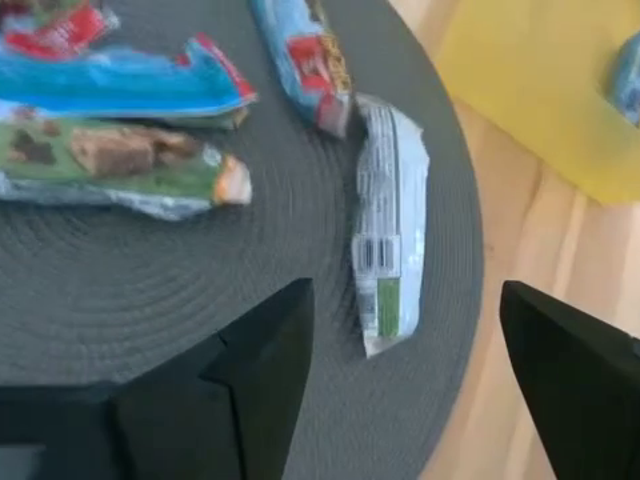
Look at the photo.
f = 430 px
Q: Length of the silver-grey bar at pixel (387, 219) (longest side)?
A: 5 in
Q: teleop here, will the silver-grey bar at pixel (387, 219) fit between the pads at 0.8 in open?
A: no
